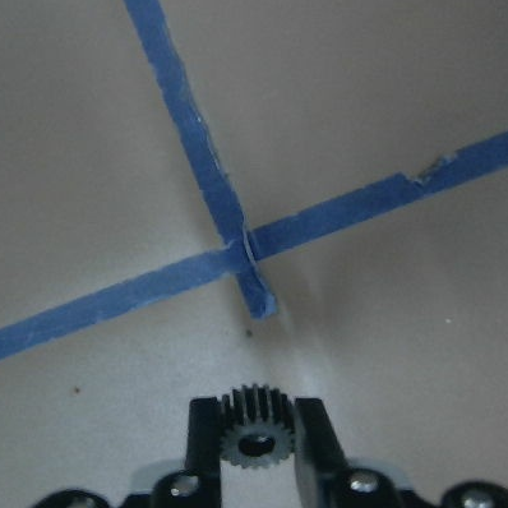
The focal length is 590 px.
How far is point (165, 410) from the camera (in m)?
0.201
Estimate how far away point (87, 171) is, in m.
0.192
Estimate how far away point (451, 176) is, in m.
0.180
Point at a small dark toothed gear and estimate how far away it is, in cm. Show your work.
Pixel: (258, 420)
Opposite edges: (257, 386), (257, 467)
Span in the image = 467 − 386 = 81 px
Physical span ≈ 2.1 cm
Distance from the camera = focal length × physical span ÷ span in the image = 590 × 2.1 ÷ 81 = 15.3 cm
